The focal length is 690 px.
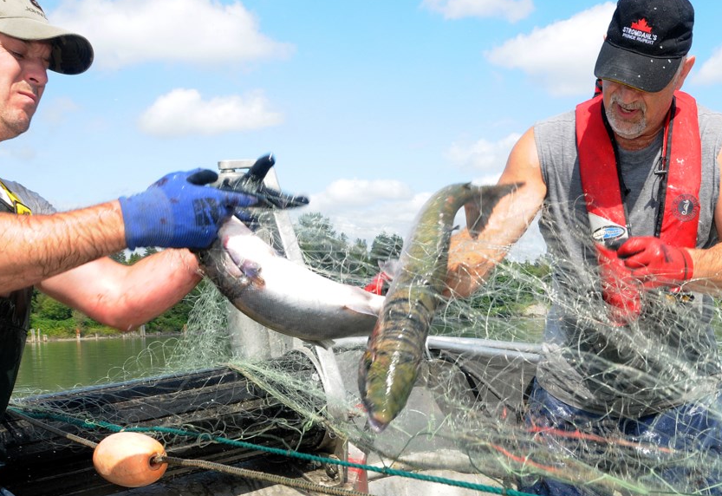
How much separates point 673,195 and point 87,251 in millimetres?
2230

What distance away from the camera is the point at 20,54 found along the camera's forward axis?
2680 mm

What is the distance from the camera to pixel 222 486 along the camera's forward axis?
135 inches

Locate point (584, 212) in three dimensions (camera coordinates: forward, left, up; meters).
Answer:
(2.98, -0.96, 0.15)

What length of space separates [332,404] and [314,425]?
26 cm

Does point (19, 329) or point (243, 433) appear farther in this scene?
point (243, 433)

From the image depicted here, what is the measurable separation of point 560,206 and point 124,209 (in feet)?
5.78

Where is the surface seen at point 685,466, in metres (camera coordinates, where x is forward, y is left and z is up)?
(2.52, -1.19, -0.80)

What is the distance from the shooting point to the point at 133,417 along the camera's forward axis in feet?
10.6

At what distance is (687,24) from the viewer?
283cm

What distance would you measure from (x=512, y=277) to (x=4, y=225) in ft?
5.50

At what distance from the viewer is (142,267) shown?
3122mm

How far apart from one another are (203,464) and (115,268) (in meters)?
0.98

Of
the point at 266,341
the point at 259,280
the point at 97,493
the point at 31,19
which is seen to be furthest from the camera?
the point at 266,341

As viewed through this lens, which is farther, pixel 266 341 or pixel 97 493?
pixel 266 341

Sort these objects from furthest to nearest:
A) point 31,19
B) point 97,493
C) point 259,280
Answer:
point 97,493 > point 31,19 > point 259,280

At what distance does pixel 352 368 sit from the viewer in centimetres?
388

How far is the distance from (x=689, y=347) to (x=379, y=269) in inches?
47.5

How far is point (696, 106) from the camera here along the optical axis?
2993 mm

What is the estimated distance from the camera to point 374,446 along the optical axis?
2.79 m

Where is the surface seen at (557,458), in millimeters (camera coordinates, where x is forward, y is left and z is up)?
(2498, -713, -762)

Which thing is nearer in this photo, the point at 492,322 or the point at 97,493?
the point at 492,322

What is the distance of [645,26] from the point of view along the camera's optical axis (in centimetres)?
281
